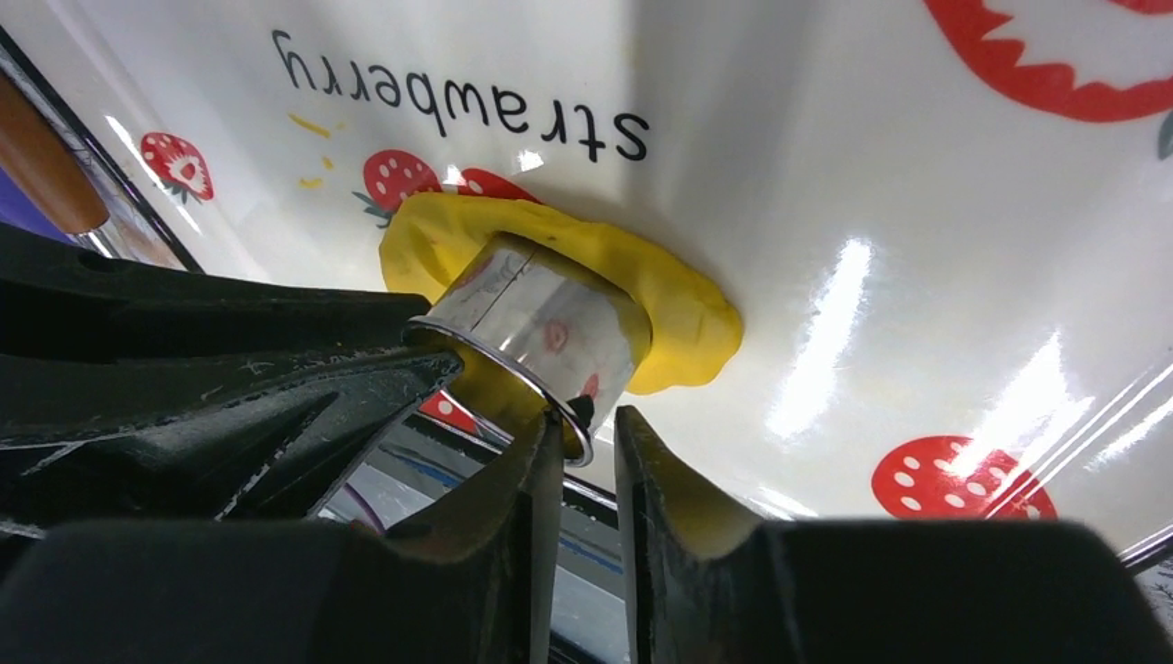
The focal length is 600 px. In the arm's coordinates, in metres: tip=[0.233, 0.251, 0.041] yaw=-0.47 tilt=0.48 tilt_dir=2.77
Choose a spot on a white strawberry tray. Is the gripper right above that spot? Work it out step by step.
White strawberry tray: pixel (890, 159)
Spot straight below the gripper: (588, 412)
Gap right in the image ≈ 0.042 m
Gap up in the image ≈ 0.066 m
Image right, in the arm's axes = (cos(yaw), sin(yaw)) = (cos(-0.47), sin(-0.47)) = (0.892, -0.453)
Image up, in the arm's axes = (-sin(yaw), cos(yaw)) = (0.453, 0.892)
Move = gap right · image right + gap up · image up = 0.042 · (0.892, -0.453) + 0.066 · (0.453, 0.892) = (0.067, 0.040) m
Target = tip + move = (0.233, 0.251) + (0.067, 0.040) = (0.300, 0.291) m
Length of the move = √(0.067² + 0.040²) = 0.078 m
Lined up (within 0.02 m)? 0.078 ≥ 0.02, so no
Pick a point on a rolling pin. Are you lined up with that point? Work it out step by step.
Rolling pin: pixel (38, 162)
Spot straight below the gripper: (588, 412)
Gap right in the image ≈ -0.297 m
Gap up in the image ≈ -0.034 m, after correcting for the viewing angle (in raw pixels, the point is above the landing spot)
Image right, in the arm's axes = (cos(yaw), sin(yaw)) = (cos(-0.47), sin(-0.47)) = (0.892, -0.453)
Image up, in the arm's axes = (-sin(yaw), cos(yaw)) = (0.453, 0.892)
Move = gap right · image right + gap up · image up = -0.297 · (0.892, -0.453) + (-0.034) · (0.453, 0.892) = (-0.280, 0.104) m
Target = tip + move = (0.233, 0.251) + (-0.280, 0.104) = (-0.047, 0.355) m
Length of the move = √((-0.280)² + 0.104²) = 0.299 m
Lined up (within 0.02 m)? 0.299 ≥ 0.02, so no
